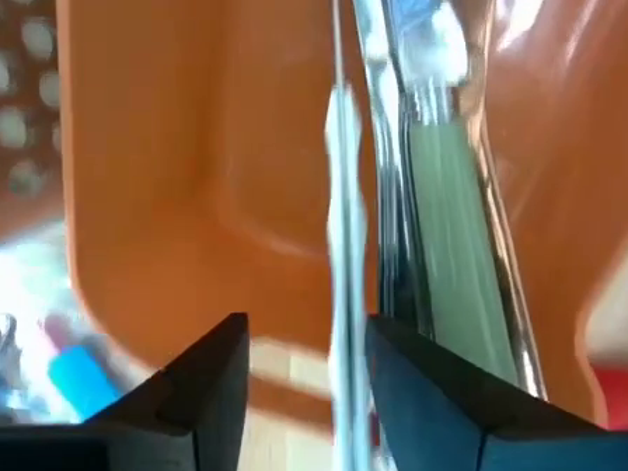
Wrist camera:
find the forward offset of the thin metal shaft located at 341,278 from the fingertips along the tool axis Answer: approximately 0.019 meters
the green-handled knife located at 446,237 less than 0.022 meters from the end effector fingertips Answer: no
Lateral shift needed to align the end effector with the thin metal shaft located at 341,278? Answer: 0.010 meters to the right
